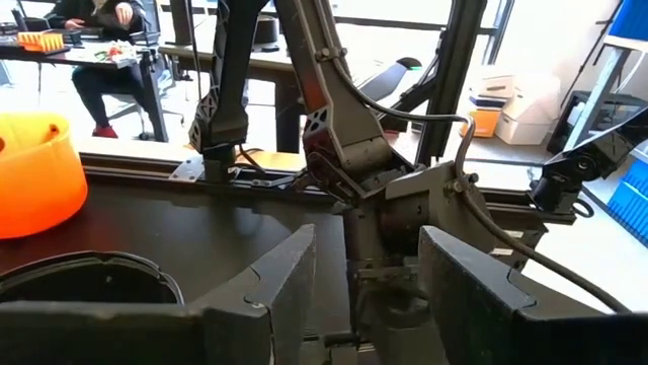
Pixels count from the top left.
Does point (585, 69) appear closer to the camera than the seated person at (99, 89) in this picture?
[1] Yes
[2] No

2

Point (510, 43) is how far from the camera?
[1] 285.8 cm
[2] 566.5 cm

1

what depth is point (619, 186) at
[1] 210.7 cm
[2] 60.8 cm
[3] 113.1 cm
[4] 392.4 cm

1

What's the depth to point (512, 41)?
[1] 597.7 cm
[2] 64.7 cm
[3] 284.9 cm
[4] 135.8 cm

3

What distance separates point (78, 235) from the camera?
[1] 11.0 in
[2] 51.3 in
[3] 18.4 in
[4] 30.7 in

3

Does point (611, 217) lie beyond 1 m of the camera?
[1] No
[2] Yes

2

